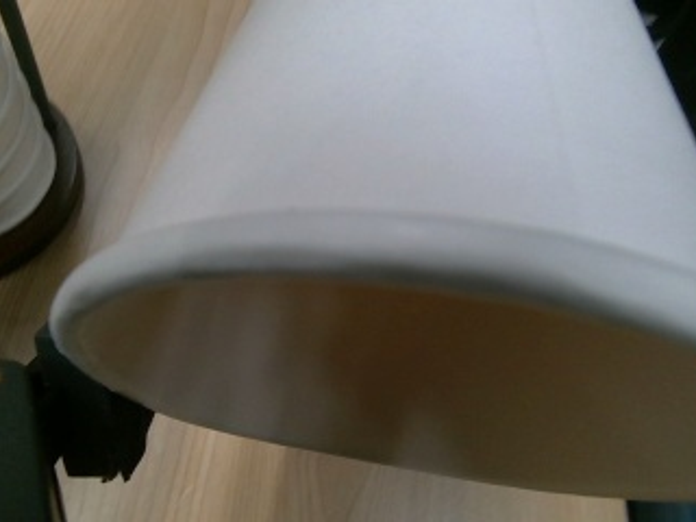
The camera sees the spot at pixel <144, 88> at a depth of 23.6 cm.
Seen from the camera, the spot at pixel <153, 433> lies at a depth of 17.3 cm.
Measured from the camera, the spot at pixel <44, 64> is 22.7 cm away.
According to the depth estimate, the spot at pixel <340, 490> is 18.2 cm from the camera.
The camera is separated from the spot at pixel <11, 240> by 17.7 cm.
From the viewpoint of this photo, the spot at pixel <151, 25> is 25.4 cm away.
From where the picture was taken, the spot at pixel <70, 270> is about 18.9 cm away.
